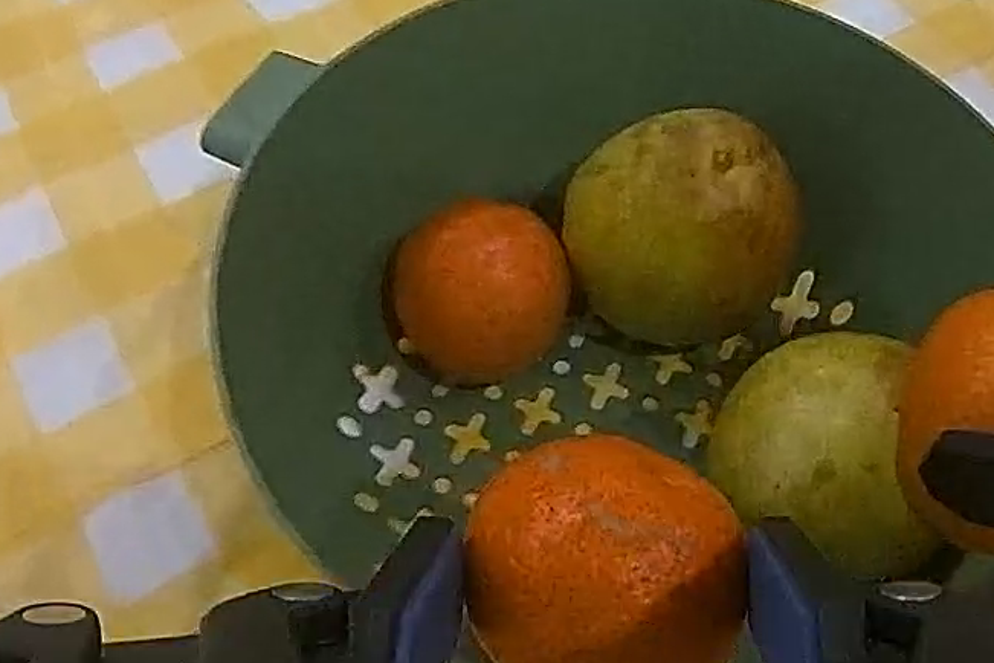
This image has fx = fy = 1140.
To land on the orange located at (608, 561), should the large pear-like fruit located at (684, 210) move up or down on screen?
Down
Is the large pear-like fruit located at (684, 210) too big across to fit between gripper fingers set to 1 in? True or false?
True
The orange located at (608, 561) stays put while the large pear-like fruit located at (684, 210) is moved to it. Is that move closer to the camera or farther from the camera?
Closer
